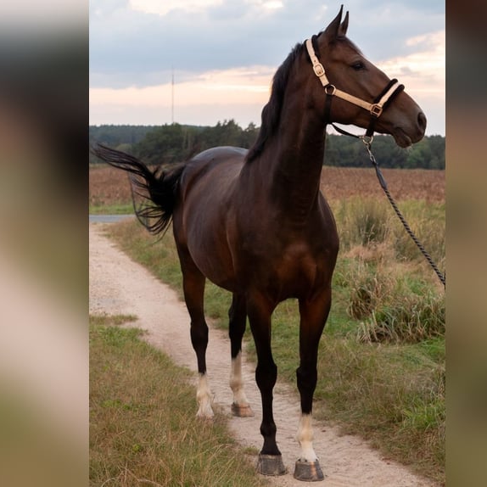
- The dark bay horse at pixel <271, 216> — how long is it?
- ~2.18 meters
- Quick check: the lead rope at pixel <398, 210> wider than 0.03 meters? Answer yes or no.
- No
